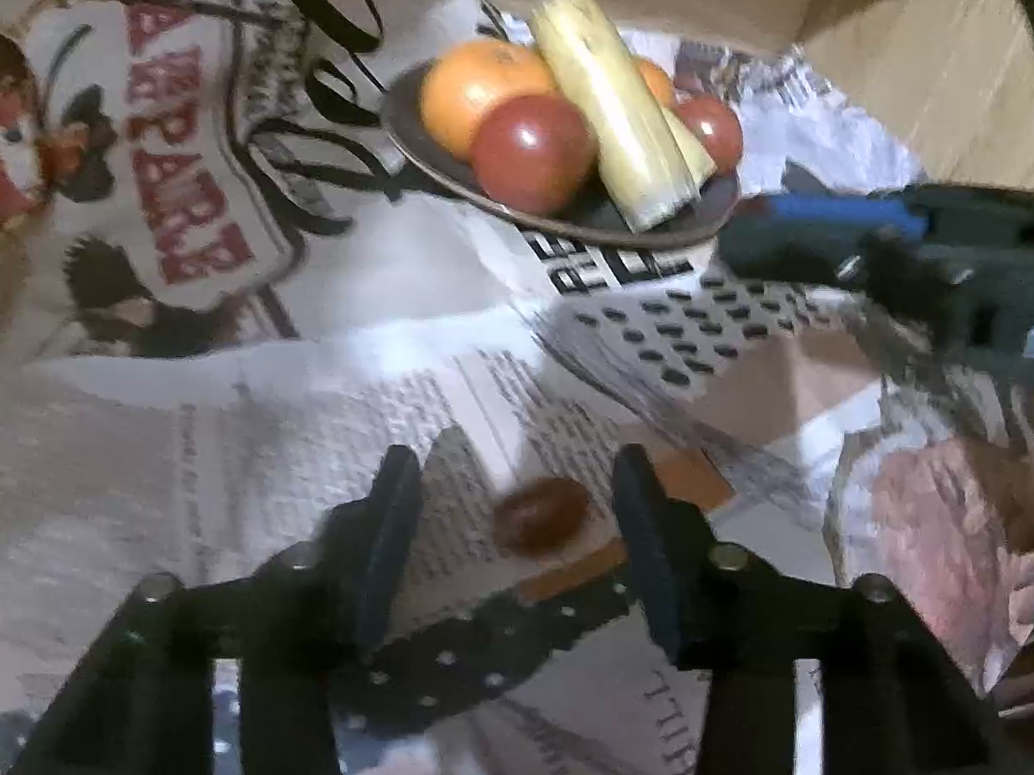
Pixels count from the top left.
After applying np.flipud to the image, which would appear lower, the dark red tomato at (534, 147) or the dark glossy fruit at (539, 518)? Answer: The dark red tomato.
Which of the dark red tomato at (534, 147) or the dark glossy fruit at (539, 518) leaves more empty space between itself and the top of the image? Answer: The dark glossy fruit.
